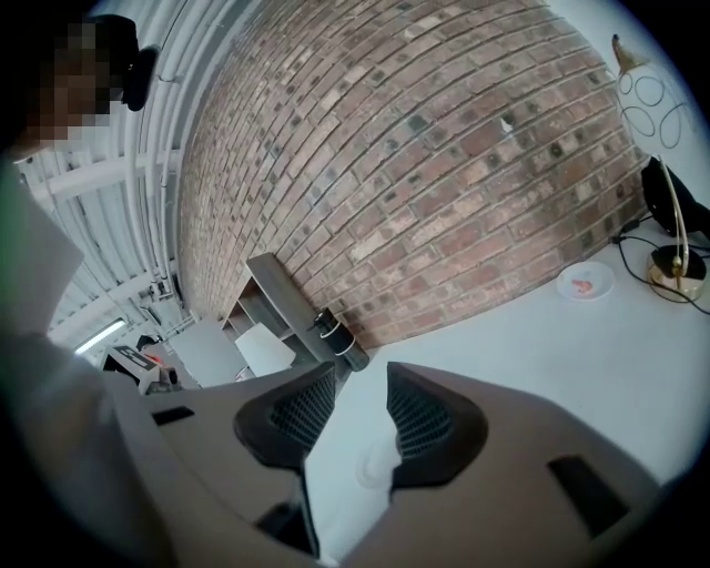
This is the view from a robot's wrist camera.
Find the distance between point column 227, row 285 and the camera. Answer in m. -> Approx. 1.016 meters
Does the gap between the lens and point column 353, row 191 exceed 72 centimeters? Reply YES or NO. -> NO
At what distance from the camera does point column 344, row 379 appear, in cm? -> Approx. 60.6 centimeters
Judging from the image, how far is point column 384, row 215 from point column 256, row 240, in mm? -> Approx. 590 millimeters
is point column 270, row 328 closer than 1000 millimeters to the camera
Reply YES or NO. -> YES
